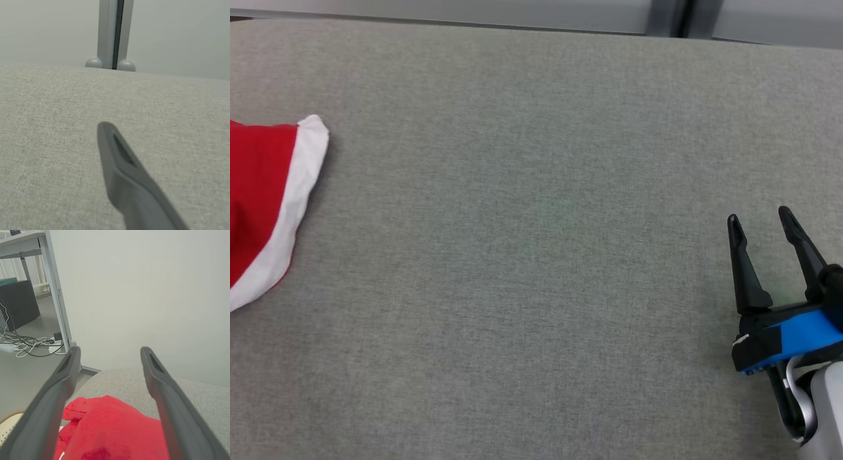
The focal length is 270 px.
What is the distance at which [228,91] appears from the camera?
0.929ft

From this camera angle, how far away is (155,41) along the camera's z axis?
0.571 metres

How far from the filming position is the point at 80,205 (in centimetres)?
15.1

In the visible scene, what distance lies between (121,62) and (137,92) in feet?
1.135

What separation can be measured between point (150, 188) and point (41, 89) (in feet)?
0.651

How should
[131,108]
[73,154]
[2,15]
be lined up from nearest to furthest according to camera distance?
1. [73,154]
2. [131,108]
3. [2,15]

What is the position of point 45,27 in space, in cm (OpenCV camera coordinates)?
(-15.1, -19.5, 57.2)

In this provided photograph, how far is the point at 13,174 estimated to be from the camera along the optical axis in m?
0.162

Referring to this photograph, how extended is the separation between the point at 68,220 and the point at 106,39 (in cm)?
48.9

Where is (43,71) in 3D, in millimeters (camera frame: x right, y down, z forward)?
(-81, -50, 296)

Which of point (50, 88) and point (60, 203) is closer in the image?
point (60, 203)

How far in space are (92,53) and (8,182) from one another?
475 mm

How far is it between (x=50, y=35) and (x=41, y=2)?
7.2 cm

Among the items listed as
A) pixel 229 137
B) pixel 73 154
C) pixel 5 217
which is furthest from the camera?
pixel 229 137

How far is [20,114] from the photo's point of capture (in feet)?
0.706

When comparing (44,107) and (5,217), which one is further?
(44,107)

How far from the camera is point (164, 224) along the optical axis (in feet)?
0.233

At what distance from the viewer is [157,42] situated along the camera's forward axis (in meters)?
0.572

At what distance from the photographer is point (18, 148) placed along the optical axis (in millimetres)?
181

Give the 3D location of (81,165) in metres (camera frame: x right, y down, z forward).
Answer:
(-0.022, 0.033, 0.176)

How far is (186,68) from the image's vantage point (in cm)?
59.6

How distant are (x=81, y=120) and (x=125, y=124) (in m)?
0.034

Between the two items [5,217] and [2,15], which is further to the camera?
[2,15]
